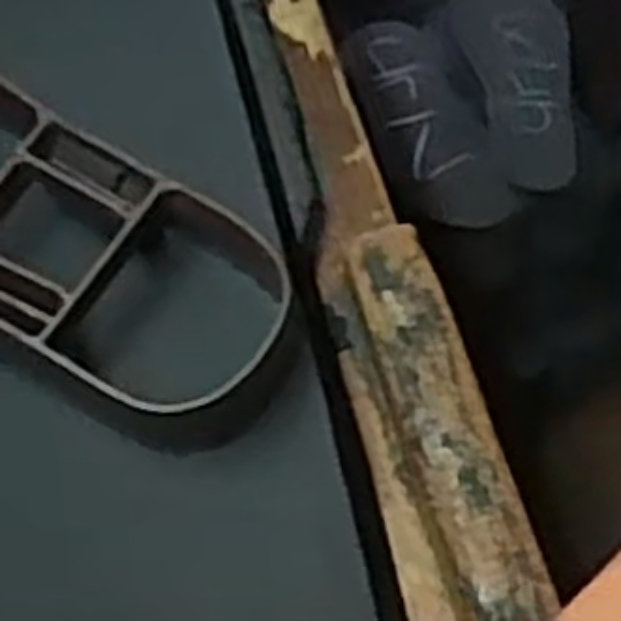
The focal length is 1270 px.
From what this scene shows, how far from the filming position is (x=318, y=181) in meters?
0.652

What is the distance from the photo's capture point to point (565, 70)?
1248 mm

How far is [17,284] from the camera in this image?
507mm

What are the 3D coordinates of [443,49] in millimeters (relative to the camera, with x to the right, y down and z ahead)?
(124, -241, 1239)

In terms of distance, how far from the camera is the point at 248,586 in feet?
1.695

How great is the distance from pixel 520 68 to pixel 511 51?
2.1cm

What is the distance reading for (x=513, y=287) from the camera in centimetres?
137.0

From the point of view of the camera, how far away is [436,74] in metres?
1.227

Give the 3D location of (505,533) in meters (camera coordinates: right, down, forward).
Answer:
(0.079, 0.091, 0.515)

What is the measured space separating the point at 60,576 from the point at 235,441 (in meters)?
0.092

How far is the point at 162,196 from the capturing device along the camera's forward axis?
51.3cm

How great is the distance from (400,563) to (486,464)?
0.061m

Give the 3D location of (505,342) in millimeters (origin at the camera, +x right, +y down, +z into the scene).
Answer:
(209, 36, 1384)

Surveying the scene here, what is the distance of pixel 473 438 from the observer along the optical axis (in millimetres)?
539

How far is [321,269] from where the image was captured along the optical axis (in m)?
0.639

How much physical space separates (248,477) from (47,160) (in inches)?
6.06
